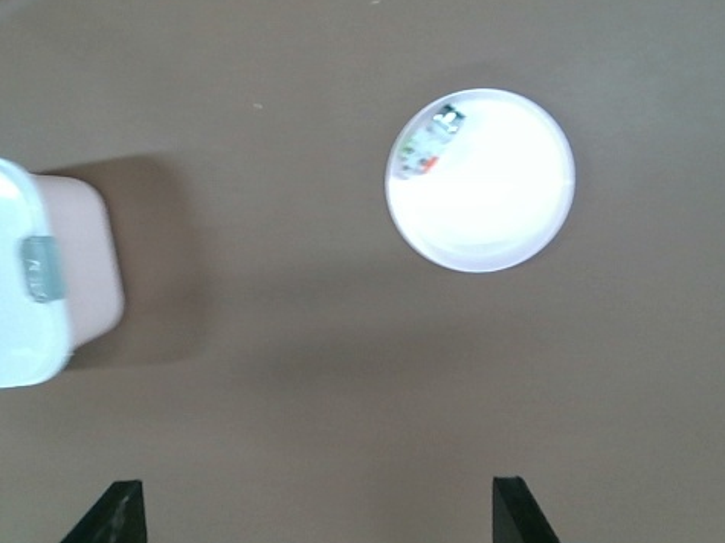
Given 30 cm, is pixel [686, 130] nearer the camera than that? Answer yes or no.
no
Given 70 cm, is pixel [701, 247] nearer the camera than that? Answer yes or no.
yes
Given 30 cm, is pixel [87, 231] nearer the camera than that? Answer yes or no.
no
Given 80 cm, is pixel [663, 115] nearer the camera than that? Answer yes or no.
yes
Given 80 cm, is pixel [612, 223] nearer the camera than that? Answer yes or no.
yes
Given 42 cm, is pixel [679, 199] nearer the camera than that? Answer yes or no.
no
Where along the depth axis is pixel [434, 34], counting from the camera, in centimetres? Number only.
60.3
